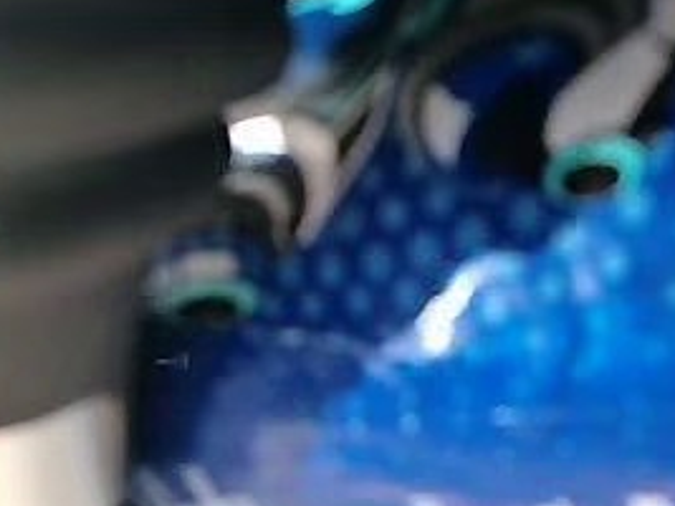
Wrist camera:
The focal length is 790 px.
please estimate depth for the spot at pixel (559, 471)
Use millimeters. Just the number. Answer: 69
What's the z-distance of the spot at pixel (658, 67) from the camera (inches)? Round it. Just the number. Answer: 3
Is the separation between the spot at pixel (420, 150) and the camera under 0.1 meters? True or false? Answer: true
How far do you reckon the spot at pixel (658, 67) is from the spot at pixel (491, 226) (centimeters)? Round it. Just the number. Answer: 2
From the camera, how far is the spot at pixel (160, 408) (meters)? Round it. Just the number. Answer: 0.09
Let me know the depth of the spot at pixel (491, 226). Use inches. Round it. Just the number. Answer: 3
